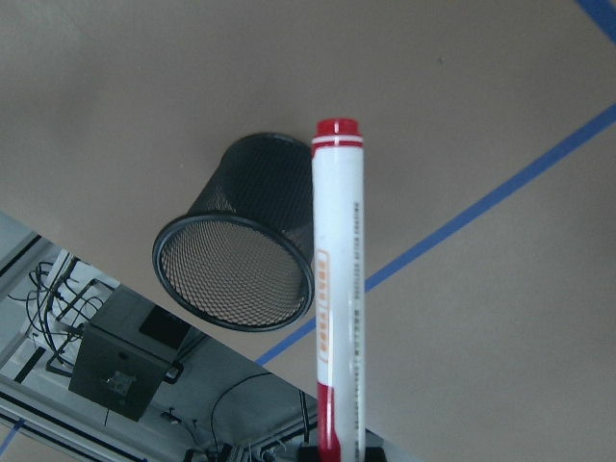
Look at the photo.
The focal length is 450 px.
Q: Work out how far the surface at (296, 51) is from the camera's viewpoint. Report lengths in millimeters. Number only.
A: 269
Q: Estimate how far from the lens the surface at (583, 263) is. Report lengths in millimeters. Number only.
A: 322
Q: In terms of distance from the camera, by what margin does the surface at (512, 336) exceed the surface at (228, 320), in millimeters? Number only.
A: 100
Q: Along the viewing direction, how far away is the surface at (191, 300), in millimeters? Number only.
A: 279
Q: Give me the depth of the surface at (437, 438). Report lengths in millimeters. Number only.
A: 510
Q: Please tell me the depth of the surface at (385, 369) as seen from the camera. Report lengths in millimeters. Number only.
A: 447
